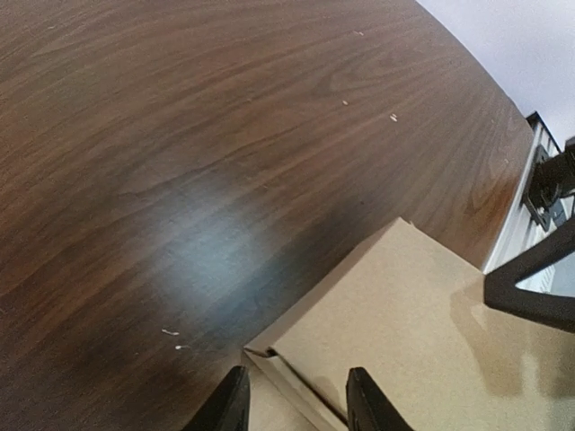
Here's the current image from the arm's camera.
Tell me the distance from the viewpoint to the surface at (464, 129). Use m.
0.336

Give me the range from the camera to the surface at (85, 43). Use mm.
184

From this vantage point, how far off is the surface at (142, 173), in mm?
174

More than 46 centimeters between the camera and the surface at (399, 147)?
No

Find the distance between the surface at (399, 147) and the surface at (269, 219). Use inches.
6.0

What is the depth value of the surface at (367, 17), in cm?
34.3

